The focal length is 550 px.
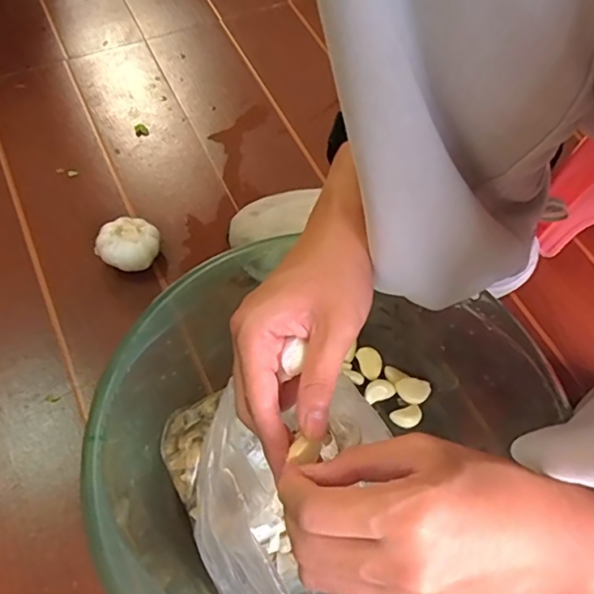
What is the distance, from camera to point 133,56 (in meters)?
0.69

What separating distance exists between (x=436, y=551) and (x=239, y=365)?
0.447 ft

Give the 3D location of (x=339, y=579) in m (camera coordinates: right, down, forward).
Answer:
(0.019, 0.125, 0.242)

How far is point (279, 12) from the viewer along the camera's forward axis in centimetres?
72.4

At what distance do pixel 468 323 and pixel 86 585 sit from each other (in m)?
0.34

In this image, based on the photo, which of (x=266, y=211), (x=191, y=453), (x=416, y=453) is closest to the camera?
(x=416, y=453)

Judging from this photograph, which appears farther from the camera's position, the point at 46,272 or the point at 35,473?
the point at 46,272

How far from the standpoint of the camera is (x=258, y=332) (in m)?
0.30

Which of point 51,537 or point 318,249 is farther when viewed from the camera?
point 51,537

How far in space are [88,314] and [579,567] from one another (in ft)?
1.40

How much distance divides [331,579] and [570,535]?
0.11 m

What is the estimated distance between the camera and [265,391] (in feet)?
0.99

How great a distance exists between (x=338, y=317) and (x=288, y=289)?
1.25 inches

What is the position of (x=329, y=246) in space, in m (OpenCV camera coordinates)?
(0.019, -0.029, 0.314)

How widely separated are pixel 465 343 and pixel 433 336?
29 mm

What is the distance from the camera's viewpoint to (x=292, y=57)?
0.67 metres

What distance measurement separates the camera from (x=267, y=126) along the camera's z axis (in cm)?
62.3

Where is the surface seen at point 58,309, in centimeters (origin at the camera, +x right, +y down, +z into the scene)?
(-21.5, 1.1, 49.6)

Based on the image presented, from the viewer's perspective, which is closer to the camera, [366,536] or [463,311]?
[366,536]

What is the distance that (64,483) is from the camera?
17.05 inches

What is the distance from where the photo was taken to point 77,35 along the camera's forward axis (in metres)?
0.70

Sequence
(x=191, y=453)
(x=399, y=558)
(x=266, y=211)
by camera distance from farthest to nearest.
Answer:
(x=266, y=211)
(x=191, y=453)
(x=399, y=558)

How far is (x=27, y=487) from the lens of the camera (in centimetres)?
43.0
